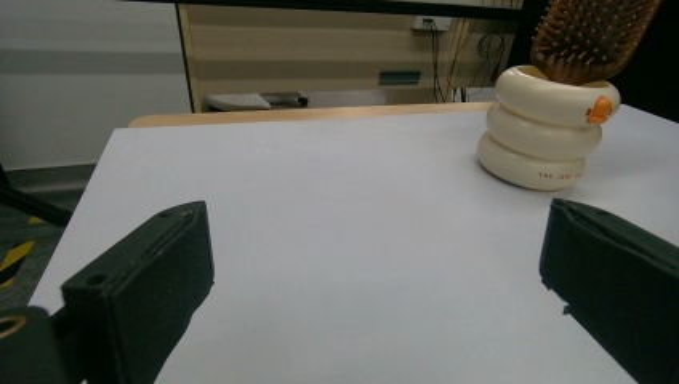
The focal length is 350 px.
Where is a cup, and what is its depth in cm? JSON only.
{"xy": [546, 127], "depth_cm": 30.1}
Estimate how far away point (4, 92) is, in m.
1.116
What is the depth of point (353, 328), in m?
0.191
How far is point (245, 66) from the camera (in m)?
1.357
